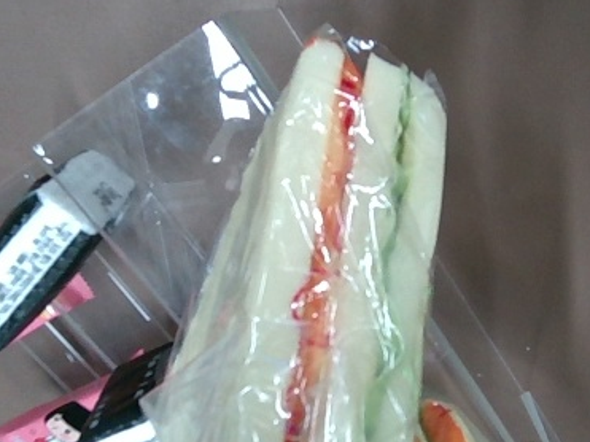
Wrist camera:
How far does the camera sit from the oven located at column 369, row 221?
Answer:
I'd need a view that shows the oven, and this one doesn't.
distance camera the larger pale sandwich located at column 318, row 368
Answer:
Its depth is about 0.139 m.
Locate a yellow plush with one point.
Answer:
I don't see a yellow plush.
